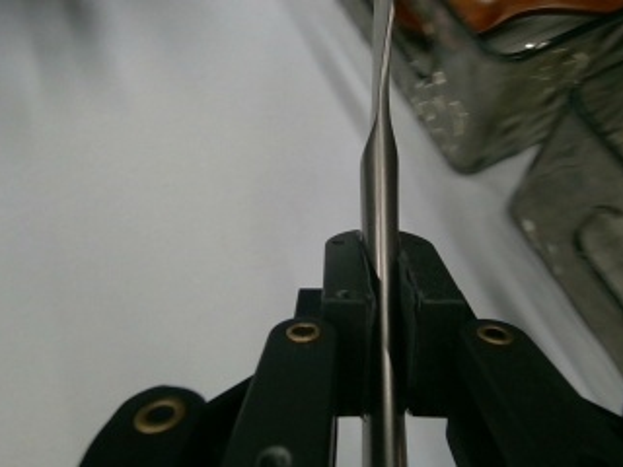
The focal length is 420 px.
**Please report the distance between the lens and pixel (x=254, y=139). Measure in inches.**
I'd estimate 9.0 in.

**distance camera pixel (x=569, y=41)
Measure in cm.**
Roughly 13.4 cm.

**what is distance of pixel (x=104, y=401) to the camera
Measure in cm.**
Looks like 18.8 cm.

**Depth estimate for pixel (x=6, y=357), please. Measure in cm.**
Depth: 20.4 cm.

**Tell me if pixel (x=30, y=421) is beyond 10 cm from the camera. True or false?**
True

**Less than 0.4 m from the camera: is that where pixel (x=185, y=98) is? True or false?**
True

